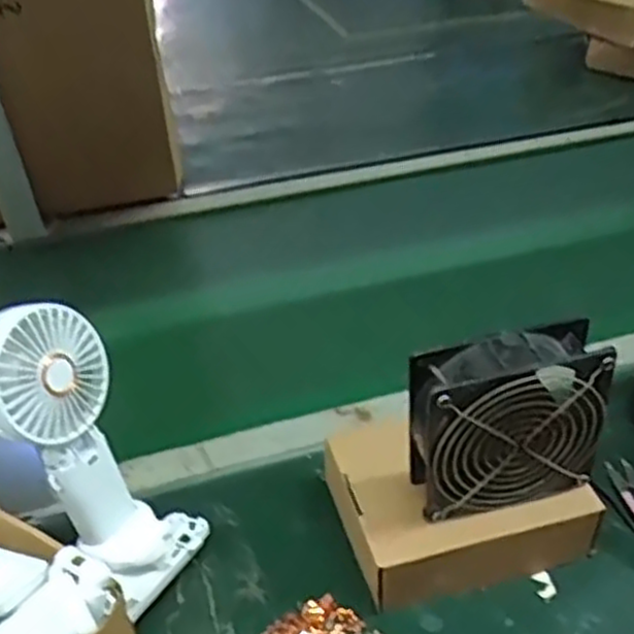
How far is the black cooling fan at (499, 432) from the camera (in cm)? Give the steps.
Opposite edges: (409, 419), (605, 419)
Real size ≈ 12.7 cm
Size in the image = 605 − 409 = 196 px
Focal length ≈ 780 px
Depth = focal length × real size / size in the image = 780 × 12.7 / 196 = 50.5 cm
